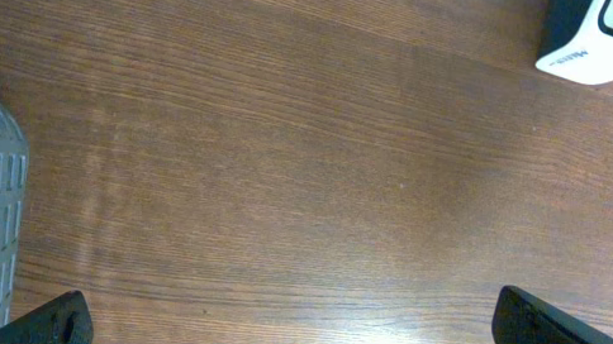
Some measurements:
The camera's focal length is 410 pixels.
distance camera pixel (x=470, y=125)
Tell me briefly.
Depth: 420 mm.

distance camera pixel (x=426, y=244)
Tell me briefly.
Close to 410 mm.

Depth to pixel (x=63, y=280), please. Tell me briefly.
Around 326 mm.

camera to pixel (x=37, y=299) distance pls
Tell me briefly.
Pixel (x=37, y=299) sits about 321 mm away.

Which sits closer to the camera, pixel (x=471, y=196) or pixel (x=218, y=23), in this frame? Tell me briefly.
The closer one is pixel (x=218, y=23).

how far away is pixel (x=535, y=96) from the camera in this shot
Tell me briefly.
Approximately 440 mm.

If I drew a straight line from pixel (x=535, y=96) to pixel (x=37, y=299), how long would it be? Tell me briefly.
That's roughly 507 mm.

